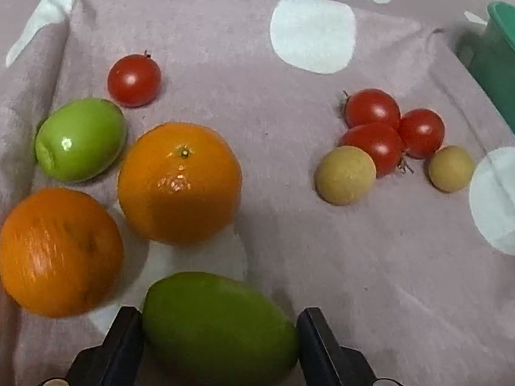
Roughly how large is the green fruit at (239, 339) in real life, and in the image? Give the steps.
Actual size: about 4.8 cm
Edge pixels: (143, 307), (297, 359)
Apparent size = sqrt((297 - 143)^2 + (359 - 307)^2) = 163 px
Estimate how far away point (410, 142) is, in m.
0.186
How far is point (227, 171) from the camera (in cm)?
13.0
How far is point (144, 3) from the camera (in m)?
0.207
